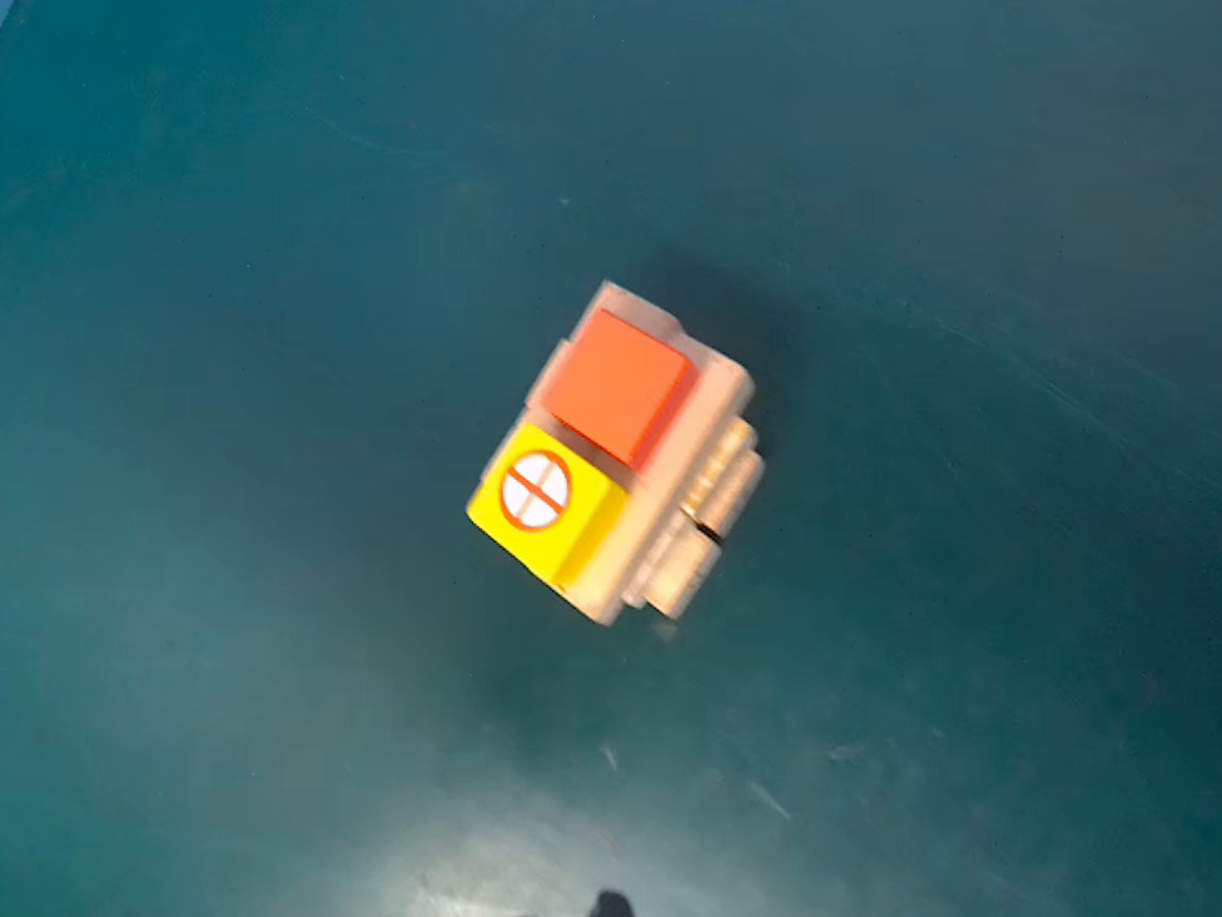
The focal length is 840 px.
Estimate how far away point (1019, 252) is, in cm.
24.6
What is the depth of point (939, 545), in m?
0.236
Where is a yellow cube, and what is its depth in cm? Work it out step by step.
Pixel: (546, 502)
Opposite edges: (492, 465), (598, 545)
Size in pixels = √((598 - 492)² + (545 - 465)²) = 133 px
Physical size ≈ 3.4 cm
Distance = focal length × physical size / size in pixels = 840 × 3.4 / 133 = 21.5 cm
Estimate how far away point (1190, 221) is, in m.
0.230
